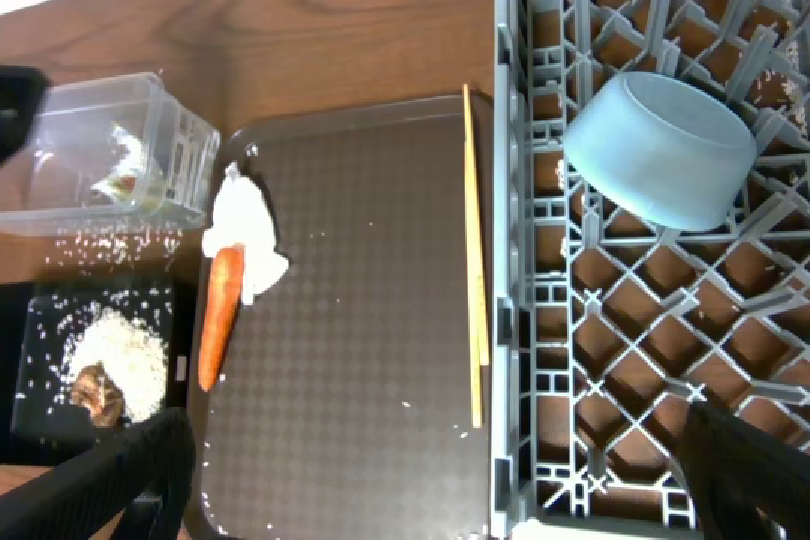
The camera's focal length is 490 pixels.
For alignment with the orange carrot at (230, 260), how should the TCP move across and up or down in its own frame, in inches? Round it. Left 8 inches and down 4 inches.
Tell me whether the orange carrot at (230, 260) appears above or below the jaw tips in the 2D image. Above.
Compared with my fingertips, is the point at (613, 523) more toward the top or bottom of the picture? Bottom.
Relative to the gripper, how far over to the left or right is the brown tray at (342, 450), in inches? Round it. Left 3 inches.
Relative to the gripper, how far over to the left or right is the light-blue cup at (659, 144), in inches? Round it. Right 5 inches.
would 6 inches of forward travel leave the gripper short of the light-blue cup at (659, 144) Yes.
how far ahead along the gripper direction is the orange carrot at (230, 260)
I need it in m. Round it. Approximately 0.35 meters.
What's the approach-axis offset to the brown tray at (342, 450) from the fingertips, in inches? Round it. Approximately 9 inches.
